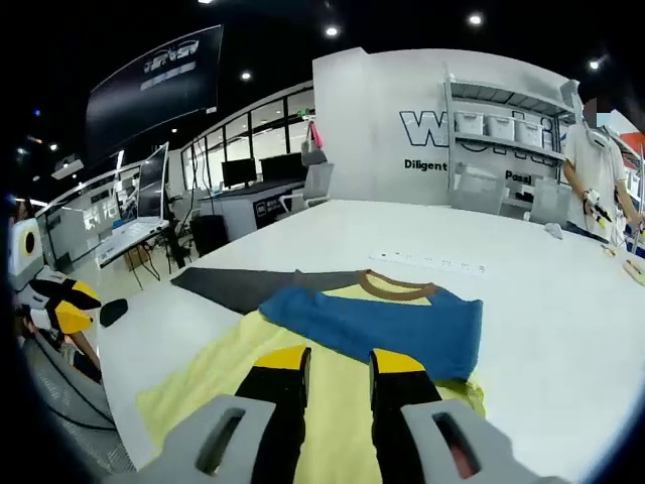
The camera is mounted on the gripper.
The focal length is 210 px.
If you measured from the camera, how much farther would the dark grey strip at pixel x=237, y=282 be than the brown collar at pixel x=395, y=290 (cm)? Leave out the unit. 6.1
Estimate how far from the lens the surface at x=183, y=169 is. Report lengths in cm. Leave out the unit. 453.4
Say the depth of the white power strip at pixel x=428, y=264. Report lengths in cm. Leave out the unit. 41.7
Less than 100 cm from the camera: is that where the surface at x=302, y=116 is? No.
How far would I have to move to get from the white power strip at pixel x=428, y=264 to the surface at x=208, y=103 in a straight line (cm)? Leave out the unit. 72.5
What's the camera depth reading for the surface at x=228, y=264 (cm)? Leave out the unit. 48.8
